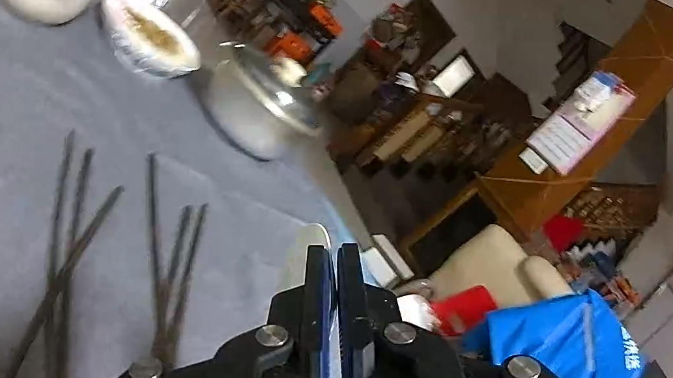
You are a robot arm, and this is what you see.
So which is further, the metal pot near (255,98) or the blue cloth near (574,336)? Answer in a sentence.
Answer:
Between the metal pot near (255,98) and the blue cloth near (574,336), the more distant from the lens is the blue cloth.
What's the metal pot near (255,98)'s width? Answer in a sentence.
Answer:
The metal pot near (255,98) is roughly 18.5 centimetres across.
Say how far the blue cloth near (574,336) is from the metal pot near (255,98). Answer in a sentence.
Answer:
The metal pot near (255,98) lies at a distance from the blue cloth near (574,336) of about 136.6 centimetres.
